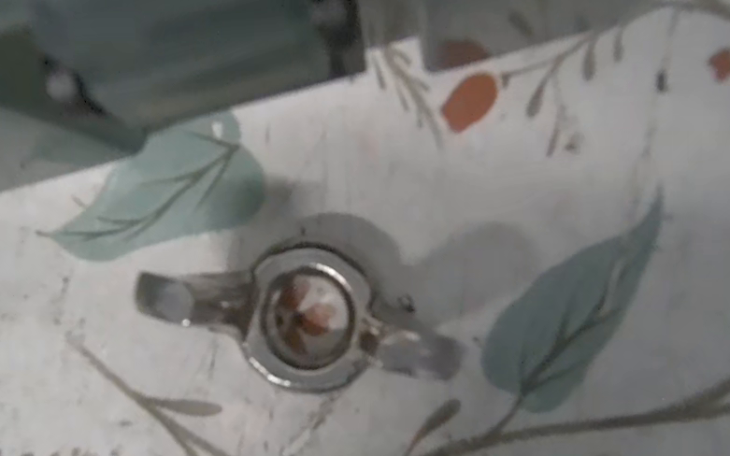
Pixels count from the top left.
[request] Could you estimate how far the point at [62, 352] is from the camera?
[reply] 95 mm
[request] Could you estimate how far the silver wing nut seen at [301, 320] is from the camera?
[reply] 88 mm
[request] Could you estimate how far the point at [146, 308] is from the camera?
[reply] 82 mm
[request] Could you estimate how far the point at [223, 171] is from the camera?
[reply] 93 mm
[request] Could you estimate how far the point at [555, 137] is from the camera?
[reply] 89 mm
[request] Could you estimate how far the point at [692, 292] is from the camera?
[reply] 87 mm
